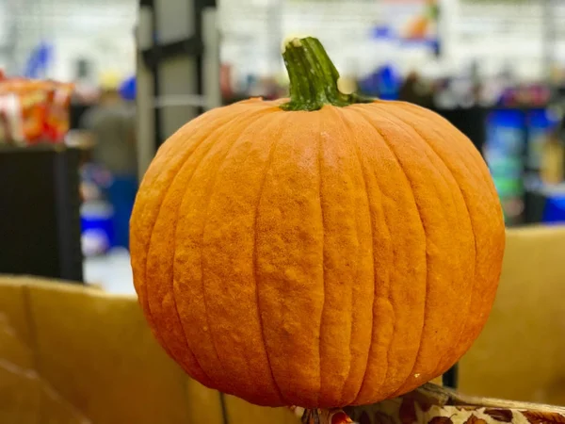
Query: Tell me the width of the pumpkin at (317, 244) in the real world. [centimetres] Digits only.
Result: 29.4
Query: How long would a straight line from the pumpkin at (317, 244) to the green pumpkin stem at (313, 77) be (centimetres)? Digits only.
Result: 14.0
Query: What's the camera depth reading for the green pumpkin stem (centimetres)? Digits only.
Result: 77.6
